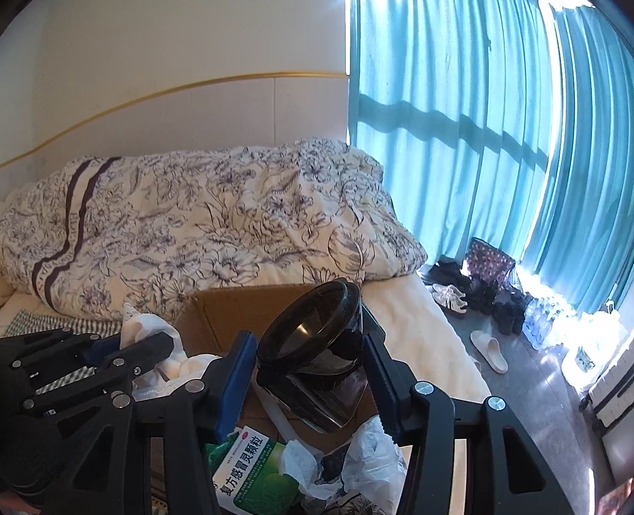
**Question:** If I'm looking through this camera, how far away is the dark translucent funnel-shaped cup at (314, 349)? Reply in plain English.
**Answer:** I'd estimate 95 mm.

**Question:** Quick one: depth of point (410, 306)? Reply in plain English.
**Answer:** It's 501 mm away.

**Question:** What depth would a depth sensor at the camera report for the green-and-white medicine carton at (255, 475)? Reply in plain English.
**Answer:** The camera is 170 mm from the green-and-white medicine carton at (255, 475).

**Question:** How far does point (525, 310) lie from the point of view of this shot? Reply in plain English.
**Answer:** Roughly 1172 mm from the viewpoint.

**Question:** Do you think point (398, 283) or point (390, 144) is closer to the camera? Reply in plain English.
**Answer:** Point (398, 283), I think.

**Question:** What is the distance between the camera and point (277, 53)? Reply in plain English.
**Answer:** Somewhere near 887 mm.

**Question:** Point (470, 204) or point (350, 155), farther from camera? Reply in plain English.
**Answer:** Probably point (470, 204).

